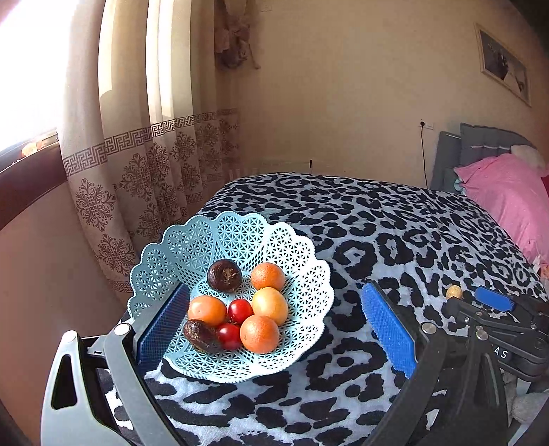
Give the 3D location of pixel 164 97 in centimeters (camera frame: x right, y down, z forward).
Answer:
(-43.2, -49.3, 66.5)

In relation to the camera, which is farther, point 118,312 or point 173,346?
point 118,312

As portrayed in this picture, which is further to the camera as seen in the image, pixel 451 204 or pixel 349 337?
pixel 451 204

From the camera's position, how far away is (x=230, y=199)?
1.433 feet

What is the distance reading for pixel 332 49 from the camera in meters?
1.176

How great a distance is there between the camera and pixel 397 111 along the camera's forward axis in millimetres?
1338

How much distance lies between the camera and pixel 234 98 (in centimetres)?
145.7

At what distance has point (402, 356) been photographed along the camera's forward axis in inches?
2.45

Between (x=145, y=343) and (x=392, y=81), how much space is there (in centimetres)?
188.8

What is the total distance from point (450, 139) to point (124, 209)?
2150mm

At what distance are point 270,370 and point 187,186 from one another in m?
1.030

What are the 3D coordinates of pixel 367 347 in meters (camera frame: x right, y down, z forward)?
(0.100, 0.134, 0.190)

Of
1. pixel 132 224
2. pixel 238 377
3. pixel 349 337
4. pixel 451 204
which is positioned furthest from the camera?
pixel 132 224

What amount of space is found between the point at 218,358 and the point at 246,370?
37 millimetres

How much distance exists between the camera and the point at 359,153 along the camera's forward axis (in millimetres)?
1552

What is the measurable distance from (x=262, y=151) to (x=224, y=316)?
161.5 cm

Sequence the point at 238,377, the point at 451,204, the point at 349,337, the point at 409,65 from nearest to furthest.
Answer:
the point at 238,377
the point at 349,337
the point at 451,204
the point at 409,65

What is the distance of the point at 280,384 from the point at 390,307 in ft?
0.476

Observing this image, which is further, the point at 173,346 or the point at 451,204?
the point at 451,204

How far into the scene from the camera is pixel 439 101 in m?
1.194

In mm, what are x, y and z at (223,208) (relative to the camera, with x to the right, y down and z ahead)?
(-97, -28, 405)

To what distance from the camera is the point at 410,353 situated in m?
0.057

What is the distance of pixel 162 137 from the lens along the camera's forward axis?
67.8 centimetres
